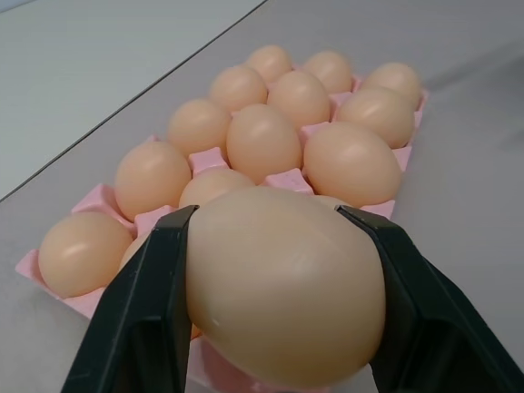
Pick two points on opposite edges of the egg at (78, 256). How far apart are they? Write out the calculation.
Actual size: about 3.7 cm
Endpoints: (48, 287), (115, 220)
Size in pixels = sqrt((115 - 48)^2 + (287 - 220)^2) = 95 px
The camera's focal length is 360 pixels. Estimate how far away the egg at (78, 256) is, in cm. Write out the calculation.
Distance from the camera = focal length * actual size / size in pixels = 360 * 3.7 / 95 = 14.0 cm
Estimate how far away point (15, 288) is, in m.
0.175
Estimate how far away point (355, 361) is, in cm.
6.8
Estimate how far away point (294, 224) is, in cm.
7.3
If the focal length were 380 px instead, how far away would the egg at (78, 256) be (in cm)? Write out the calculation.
Distance from the camera = focal length * actual size / size in pixels = 380 * 3.7 / 95 = 14.8 cm
